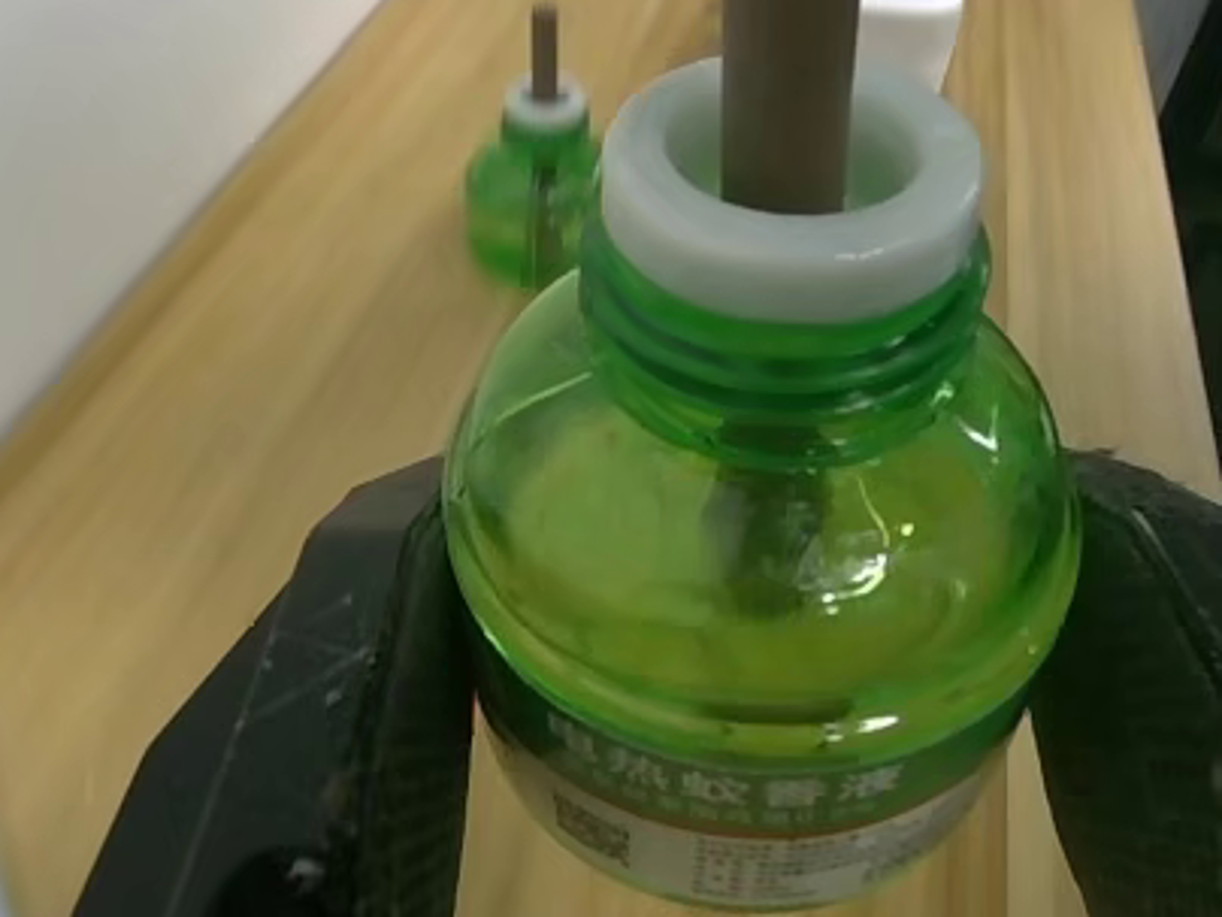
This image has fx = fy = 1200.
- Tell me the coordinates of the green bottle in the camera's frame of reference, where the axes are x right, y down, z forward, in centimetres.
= [0.7, 0.7, 6.9]
